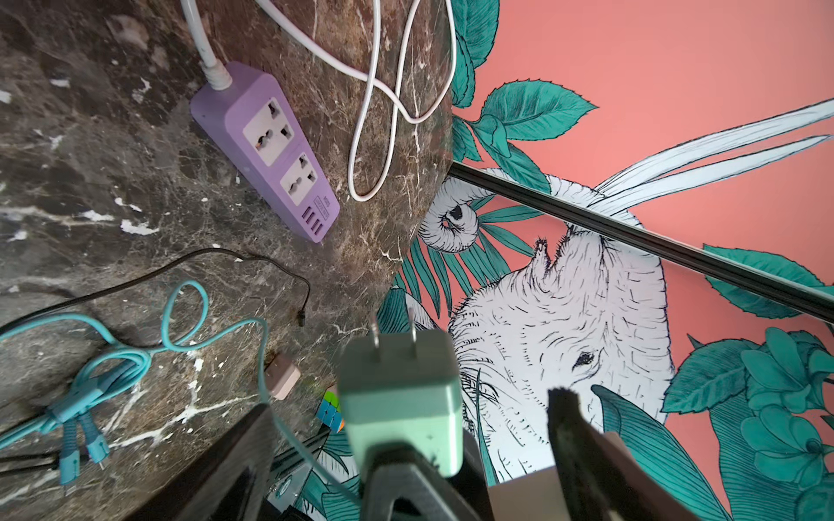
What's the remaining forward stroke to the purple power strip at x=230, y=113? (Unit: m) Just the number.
0.134
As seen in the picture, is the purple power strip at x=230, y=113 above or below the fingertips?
above
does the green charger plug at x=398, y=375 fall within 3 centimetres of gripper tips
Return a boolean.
true
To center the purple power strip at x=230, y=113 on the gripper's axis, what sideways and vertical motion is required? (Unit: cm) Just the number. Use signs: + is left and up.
+11.0, +7.9
